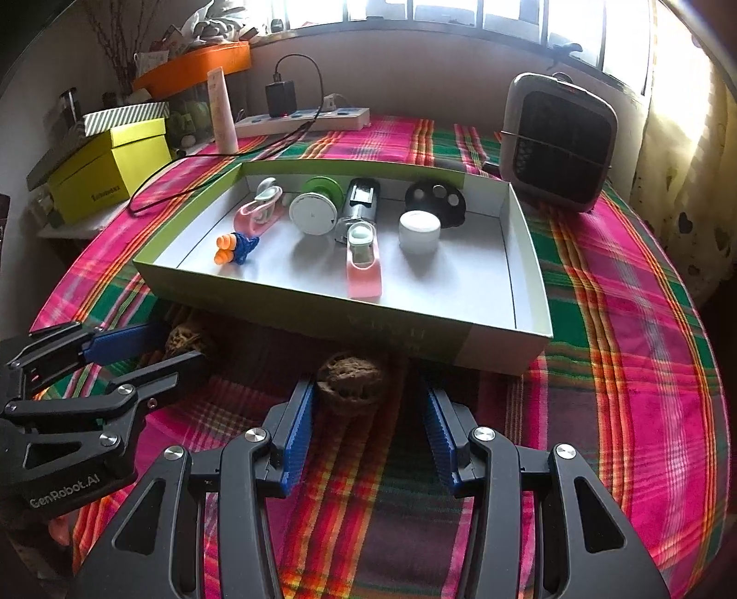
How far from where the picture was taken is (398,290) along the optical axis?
6.42 inches

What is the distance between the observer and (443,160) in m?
0.28

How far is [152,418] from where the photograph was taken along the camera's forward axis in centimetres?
11.3

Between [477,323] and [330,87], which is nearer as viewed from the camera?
[477,323]

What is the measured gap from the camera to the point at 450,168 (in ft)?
0.88

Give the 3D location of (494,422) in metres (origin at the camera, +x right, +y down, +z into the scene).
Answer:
(0.059, 0.052, 0.114)

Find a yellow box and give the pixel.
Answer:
(111, 171)

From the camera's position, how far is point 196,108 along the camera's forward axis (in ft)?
1.30

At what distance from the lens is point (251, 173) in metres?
0.23

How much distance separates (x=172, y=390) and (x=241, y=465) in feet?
0.19

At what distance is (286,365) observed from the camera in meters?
0.14

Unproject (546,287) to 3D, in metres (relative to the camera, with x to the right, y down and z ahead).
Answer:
(0.123, -0.015, 0.165)

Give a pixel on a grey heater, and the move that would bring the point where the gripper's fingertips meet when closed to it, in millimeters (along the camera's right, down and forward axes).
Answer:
[558, 138], offset (175, -193, 52)

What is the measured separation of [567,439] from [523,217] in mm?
133

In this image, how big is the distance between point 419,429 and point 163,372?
0.377 feet

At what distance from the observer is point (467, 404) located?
12.0cm

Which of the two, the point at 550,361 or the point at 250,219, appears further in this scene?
the point at 250,219

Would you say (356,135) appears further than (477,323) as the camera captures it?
Yes

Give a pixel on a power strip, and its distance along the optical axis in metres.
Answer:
(338, 121), 0.370 metres

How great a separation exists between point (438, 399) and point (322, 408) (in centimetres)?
5.4

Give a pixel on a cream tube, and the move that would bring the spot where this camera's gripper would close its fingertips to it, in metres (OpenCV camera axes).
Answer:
(222, 111), offset (-0.208, -0.320, 0.165)
